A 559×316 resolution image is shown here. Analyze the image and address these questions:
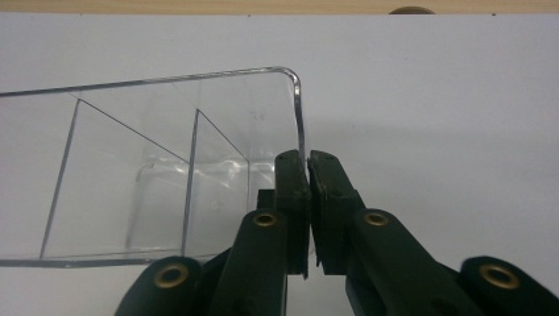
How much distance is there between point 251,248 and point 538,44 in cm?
25.6

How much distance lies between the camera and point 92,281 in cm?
19.0

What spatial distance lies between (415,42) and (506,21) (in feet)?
0.219

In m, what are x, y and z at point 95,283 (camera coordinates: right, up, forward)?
(-0.122, -0.084, 0.189)

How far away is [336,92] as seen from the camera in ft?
0.707

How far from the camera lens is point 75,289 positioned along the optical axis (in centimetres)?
19.0

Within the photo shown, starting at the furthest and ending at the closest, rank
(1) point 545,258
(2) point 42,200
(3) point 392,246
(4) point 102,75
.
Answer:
(4) point 102,75 → (2) point 42,200 → (1) point 545,258 → (3) point 392,246

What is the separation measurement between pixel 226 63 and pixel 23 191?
0.647ft

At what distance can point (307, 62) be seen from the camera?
233 mm

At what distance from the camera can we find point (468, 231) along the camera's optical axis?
16.0cm

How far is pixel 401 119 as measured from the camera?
19.7 cm

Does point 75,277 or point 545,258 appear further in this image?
point 75,277

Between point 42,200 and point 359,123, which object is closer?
point 359,123

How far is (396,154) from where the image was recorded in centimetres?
18.7

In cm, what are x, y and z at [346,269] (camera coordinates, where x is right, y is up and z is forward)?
(1.8, -3.1, 7.8)

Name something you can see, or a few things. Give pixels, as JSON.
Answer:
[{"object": "clear box", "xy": [152, 178]}]

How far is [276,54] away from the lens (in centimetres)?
24.3

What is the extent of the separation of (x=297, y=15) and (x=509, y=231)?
227mm
